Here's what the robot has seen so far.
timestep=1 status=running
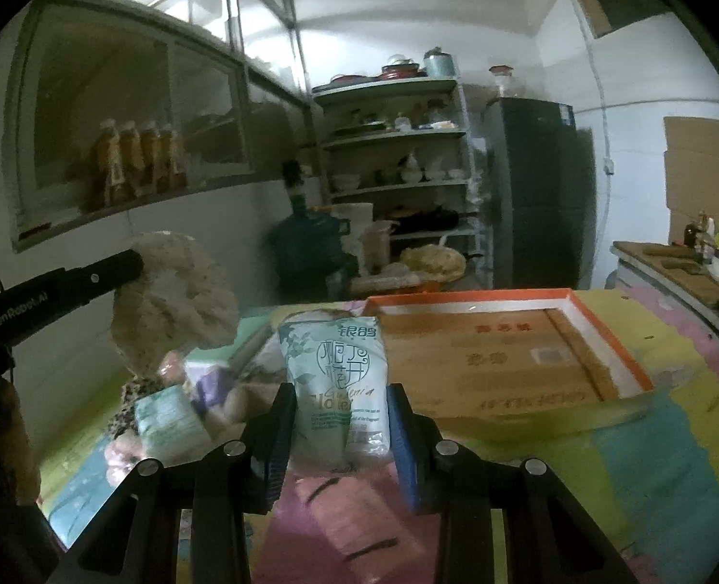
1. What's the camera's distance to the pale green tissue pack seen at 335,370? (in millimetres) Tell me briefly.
That's 121 mm.
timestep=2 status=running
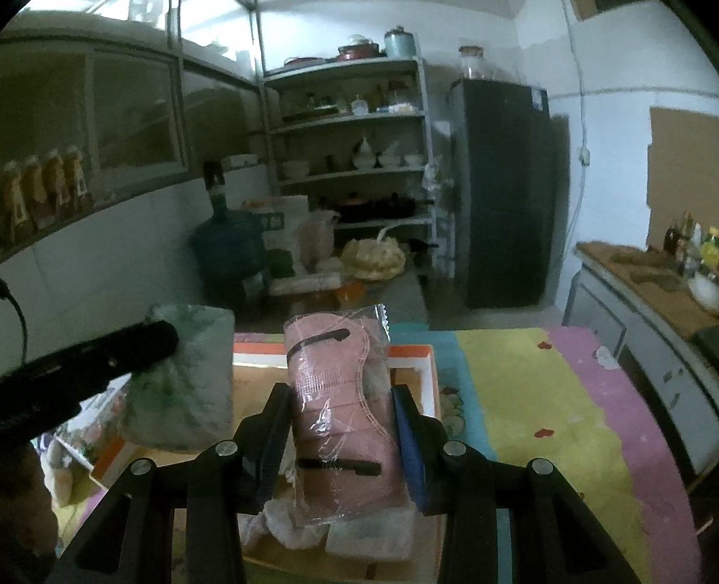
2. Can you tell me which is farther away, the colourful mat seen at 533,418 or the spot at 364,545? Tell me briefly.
The colourful mat seen at 533,418 is deeper.
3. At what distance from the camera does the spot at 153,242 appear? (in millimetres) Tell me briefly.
747 mm from the camera.
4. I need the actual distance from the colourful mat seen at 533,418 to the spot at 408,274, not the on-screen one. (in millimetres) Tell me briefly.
The distance is about 1037 mm.
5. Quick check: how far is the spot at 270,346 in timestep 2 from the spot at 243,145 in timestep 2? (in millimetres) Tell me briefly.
About 1709 mm apart.
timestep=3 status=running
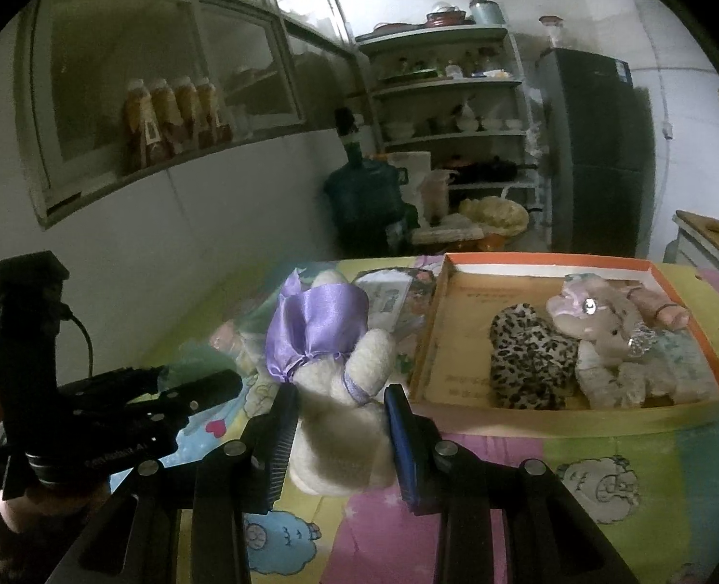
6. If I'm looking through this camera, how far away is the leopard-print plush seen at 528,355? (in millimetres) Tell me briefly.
I'd estimate 196 mm.
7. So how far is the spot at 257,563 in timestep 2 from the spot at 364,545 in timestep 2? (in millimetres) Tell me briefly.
Roughly 68 mm.
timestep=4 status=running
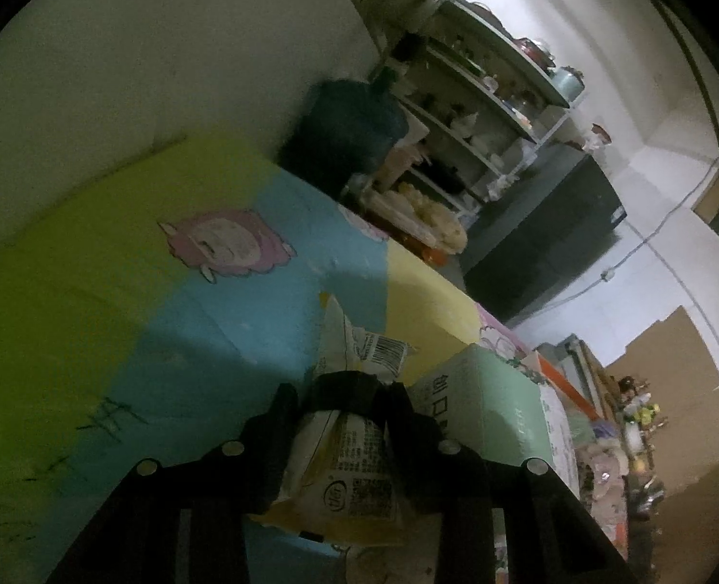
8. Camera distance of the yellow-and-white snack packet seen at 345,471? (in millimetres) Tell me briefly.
Approximately 84 mm.
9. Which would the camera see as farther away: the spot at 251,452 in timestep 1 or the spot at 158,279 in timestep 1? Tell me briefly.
Probably the spot at 158,279 in timestep 1.
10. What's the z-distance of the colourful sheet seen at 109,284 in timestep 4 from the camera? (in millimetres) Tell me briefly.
Roughly 103 mm.
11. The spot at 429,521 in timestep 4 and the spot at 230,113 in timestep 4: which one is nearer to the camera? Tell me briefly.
Looks like the spot at 429,521 in timestep 4.
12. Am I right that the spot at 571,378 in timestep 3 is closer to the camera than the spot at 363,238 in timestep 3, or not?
Yes.
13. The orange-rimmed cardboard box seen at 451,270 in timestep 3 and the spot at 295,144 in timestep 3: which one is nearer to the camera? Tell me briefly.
The orange-rimmed cardboard box seen at 451,270 in timestep 3 is closest.
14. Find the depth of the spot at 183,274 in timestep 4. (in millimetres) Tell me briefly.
That's 133 mm.
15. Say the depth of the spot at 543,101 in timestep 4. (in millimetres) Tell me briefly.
It's roughly 1450 mm from the lens.
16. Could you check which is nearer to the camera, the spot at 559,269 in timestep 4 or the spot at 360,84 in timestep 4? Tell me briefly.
The spot at 360,84 in timestep 4 is nearer.
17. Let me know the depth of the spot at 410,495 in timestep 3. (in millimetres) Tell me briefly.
About 64 mm.
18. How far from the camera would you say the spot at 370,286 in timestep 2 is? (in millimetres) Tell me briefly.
1179 mm.
